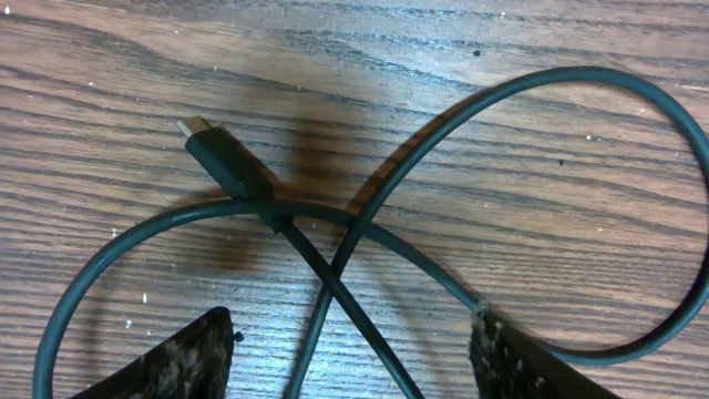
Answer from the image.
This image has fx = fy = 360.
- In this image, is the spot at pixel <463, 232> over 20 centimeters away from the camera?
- No
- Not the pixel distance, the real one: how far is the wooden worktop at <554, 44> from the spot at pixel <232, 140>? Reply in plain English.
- Roughly 10.0 centimeters in a straight line.
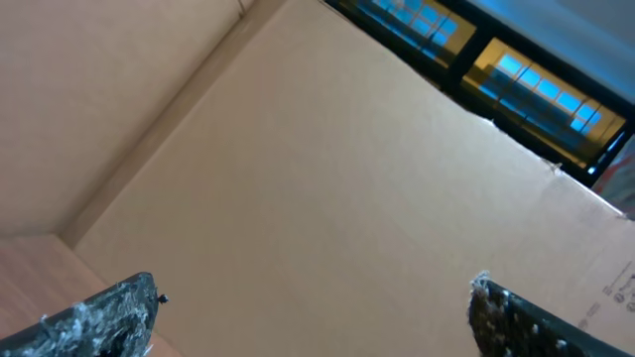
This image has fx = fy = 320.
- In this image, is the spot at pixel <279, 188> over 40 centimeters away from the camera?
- Yes
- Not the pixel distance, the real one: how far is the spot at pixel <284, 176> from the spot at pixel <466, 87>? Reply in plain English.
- Roughly 220.9 centimeters in a straight line.
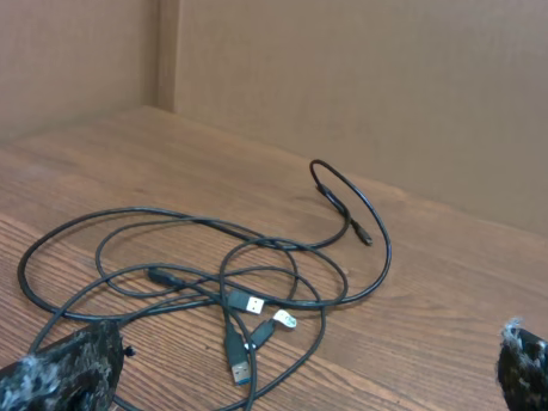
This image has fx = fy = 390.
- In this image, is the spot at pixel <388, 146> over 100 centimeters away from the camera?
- No
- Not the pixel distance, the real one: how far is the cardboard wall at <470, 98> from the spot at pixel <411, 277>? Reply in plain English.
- Roughly 28.1 centimeters in a straight line.
